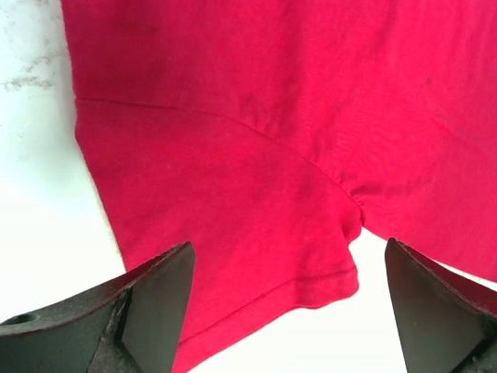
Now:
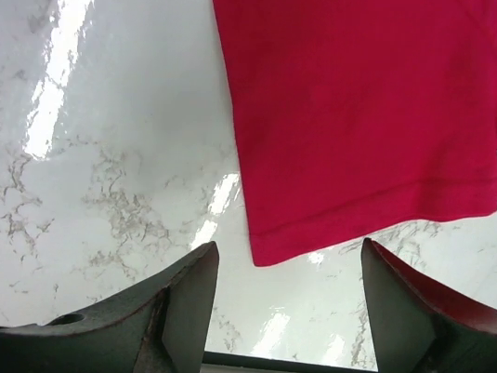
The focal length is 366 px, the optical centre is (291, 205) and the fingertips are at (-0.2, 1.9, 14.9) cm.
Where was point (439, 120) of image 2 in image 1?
[299, 233]
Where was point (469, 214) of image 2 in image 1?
[336, 298]
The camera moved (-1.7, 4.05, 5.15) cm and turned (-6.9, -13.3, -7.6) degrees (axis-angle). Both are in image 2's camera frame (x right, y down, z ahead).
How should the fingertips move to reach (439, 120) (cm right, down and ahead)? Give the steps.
Match in image 1: (299, 233)
Lens distortion: small
Without the rotation = (299, 233) rotated by (6.9, 13.3, 7.6) degrees = (385, 196)
Shift in y = 196 - 120 = 76 px
Pixels from centre = 196 - 205 = -9 px
Depth = (focal length * move down - pixels from centre * move ahead) / shift = (366 * 4.05 - (-9) * 5.15) / 76 = (1482.3 - (-46.35)) / 76 = 1528.65 / 76 = 20.1 cm
Right of the camera = (x - centre x) * depth / focal length = (439 - 291) * 20.1 / 366 = 8.1 cm
Down from the camera = (y - centre y) * depth / focal length = (120 - 205) * 20.1 / 366 = -4.7 cm
Offset = (right, down, depth) - fingertips = (8.1, -4.7, 20.1) - (-0.2, 1.9, 14.9) = (8.3, -6.6, 5.2) cm
If I closed now, would that point be between the fingertips? no
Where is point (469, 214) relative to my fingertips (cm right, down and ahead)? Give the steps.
Match in image 1: (336, 298)
Lens distortion: small
Without the rotation = (336, 298) rotated by (6.9, 13.3, 7.6) degrees = (413, 267)
Shift in x = 413 - 469 = -56 px
Pixels from centre = 413 - 291 = 122 px
Depth = (focal length * move right - pixels from centre * move ahead) / shift = (366 * (-1.7) - 122 * 5.15) / (-56) = (-622.2 - 628.3) / (-56) = -1250.5 / (-56) = 22.3 cm
Right of the camera ≈ 11.0 cm
Down from the camera ≈ 0.5 cm
Offset = (right, down, depth) - fingertips = (11.0, 0.5, 22.3) - (-0.2, 1.9, 14.9) = (11.2, -1.4, 7.4) cm
If I closed now, would that point be between the fingertips? no
